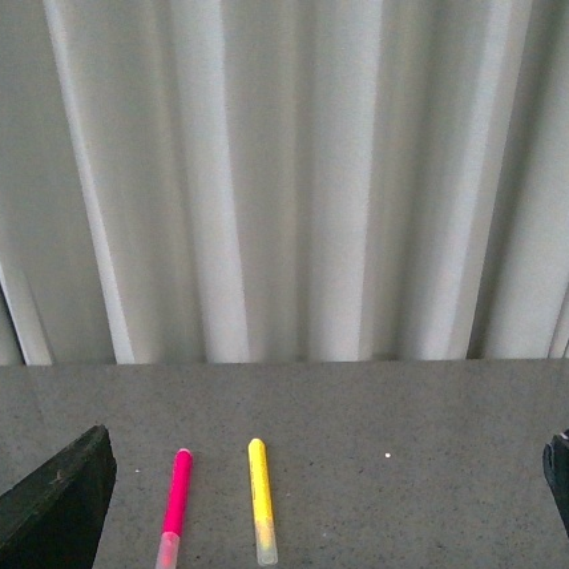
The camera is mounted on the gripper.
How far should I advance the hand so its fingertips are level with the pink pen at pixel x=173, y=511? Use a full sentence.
In the pointing direction, the distance still to close between the jaws and the pink pen at pixel x=173, y=511 is 23.0 cm.
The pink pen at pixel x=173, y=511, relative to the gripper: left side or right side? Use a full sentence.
The pink pen at pixel x=173, y=511 is positioned to the gripper's left.
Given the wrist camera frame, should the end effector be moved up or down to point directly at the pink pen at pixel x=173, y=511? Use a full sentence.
Pointing the TCP at the pink pen at pixel x=173, y=511 means moving it in the image down.
